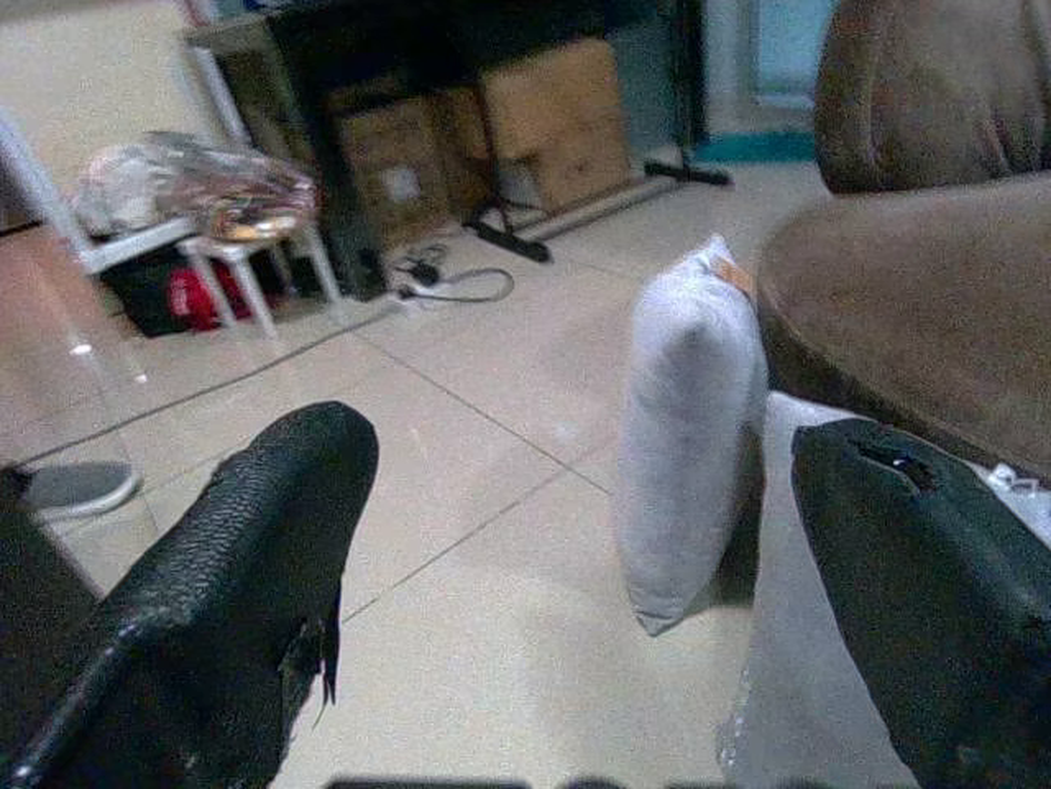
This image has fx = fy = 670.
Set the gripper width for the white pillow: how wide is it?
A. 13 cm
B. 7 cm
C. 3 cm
A
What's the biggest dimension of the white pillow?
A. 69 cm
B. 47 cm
B
